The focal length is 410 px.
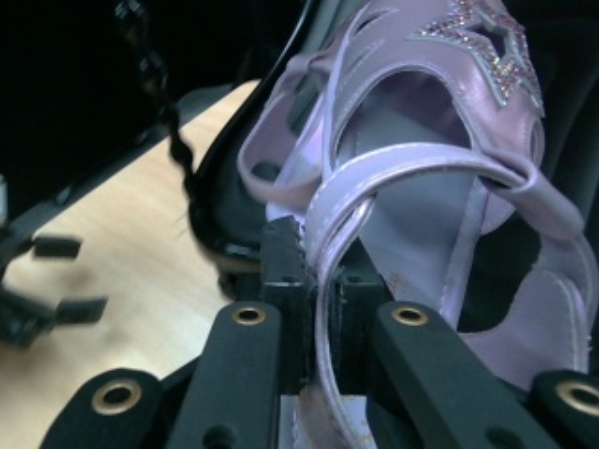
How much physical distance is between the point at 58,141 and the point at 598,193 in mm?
1501

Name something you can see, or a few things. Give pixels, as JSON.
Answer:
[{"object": "lilac sandal", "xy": [472, 103]}]

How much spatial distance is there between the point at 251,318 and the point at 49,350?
348mm

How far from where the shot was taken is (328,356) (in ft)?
0.280

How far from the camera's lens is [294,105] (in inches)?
9.81

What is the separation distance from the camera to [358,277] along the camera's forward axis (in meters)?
0.084

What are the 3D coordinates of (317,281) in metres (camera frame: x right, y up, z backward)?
(0.004, -0.013, -0.091)

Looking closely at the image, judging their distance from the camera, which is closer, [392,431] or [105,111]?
[392,431]

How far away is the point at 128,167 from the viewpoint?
0.522m

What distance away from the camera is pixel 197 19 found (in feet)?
5.318

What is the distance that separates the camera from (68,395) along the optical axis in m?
0.306

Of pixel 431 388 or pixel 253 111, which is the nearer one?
pixel 431 388

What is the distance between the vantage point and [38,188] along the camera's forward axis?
4.349 feet

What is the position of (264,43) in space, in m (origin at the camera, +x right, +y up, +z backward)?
(-0.158, 0.813, -1.818)

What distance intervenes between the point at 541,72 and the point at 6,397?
17.27 inches

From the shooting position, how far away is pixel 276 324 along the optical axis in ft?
0.231

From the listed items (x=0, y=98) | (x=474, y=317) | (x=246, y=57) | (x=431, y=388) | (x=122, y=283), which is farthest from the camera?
(x=246, y=57)

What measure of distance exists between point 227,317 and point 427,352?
0.110 ft
